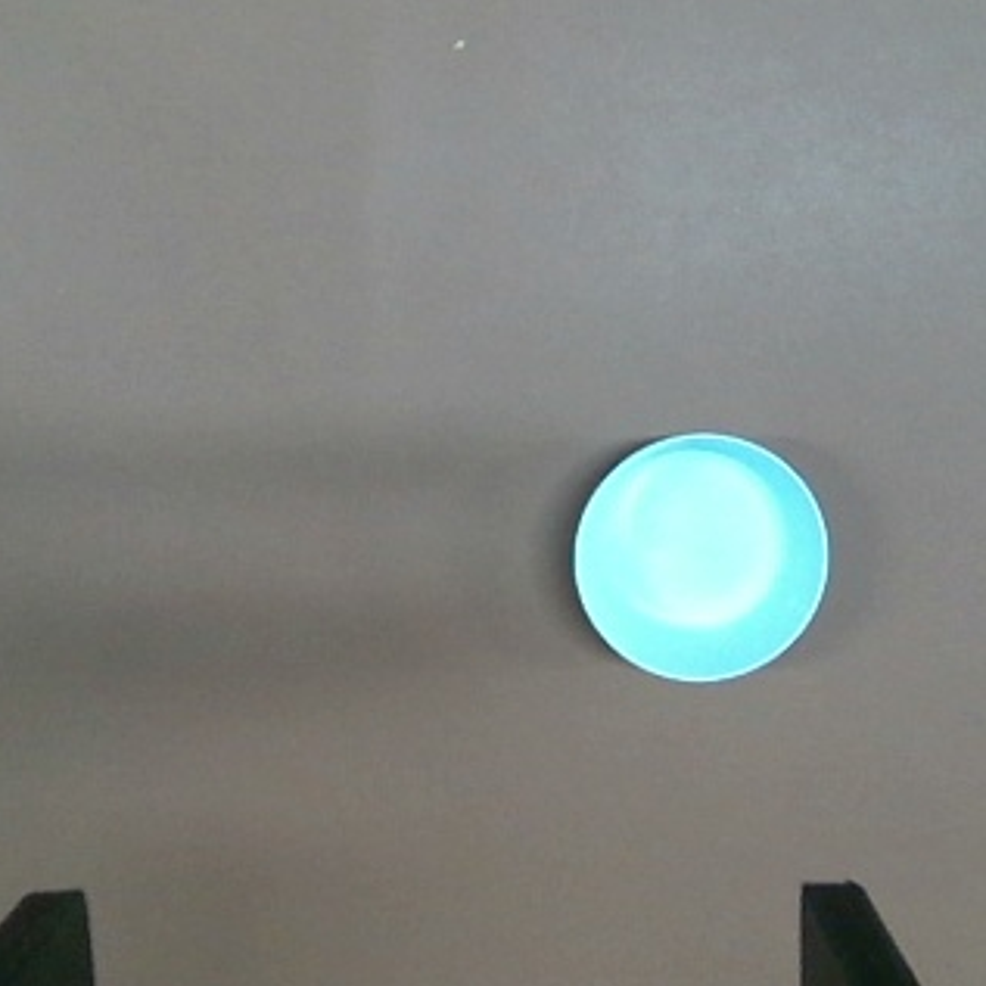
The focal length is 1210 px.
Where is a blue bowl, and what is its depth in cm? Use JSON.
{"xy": [704, 558], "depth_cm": 60.6}
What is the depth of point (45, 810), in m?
0.65
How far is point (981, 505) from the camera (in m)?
0.61
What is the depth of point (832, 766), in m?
0.63
